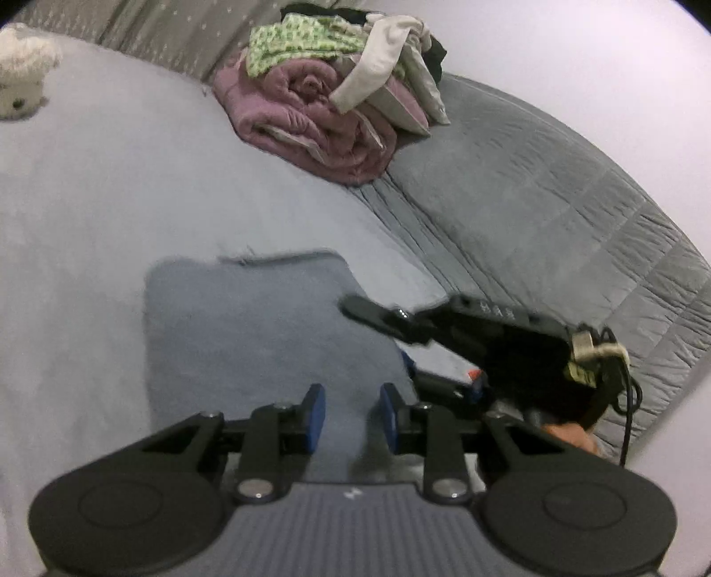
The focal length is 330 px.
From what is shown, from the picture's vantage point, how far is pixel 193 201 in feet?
1.13

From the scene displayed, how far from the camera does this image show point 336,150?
0.90 meters

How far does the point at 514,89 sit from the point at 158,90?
3.761ft

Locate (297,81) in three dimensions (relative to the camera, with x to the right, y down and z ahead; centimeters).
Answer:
(-14.7, -60.9, 71.4)

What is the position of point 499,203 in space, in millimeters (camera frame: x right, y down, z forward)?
(388, -284, 786)

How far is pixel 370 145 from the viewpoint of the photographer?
0.94 meters

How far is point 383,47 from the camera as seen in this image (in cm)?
70.2

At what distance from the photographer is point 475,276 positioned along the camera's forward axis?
76.9 centimetres

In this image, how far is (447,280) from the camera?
2.535ft

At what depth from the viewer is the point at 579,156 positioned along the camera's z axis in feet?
2.30

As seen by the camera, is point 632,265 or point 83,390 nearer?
point 83,390

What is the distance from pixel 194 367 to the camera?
0.17 metres

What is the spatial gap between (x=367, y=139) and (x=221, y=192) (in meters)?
0.65

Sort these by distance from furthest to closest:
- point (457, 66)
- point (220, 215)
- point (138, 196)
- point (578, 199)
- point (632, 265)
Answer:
point (457, 66) → point (578, 199) → point (632, 265) → point (220, 215) → point (138, 196)

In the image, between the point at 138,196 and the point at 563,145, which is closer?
the point at 138,196

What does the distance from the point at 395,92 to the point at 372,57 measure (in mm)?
143

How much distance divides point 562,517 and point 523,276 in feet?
2.48

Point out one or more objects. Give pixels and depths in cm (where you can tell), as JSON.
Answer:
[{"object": "bed", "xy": [89, 186], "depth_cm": 22.8}, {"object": "grey towel", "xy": [249, 337]}]
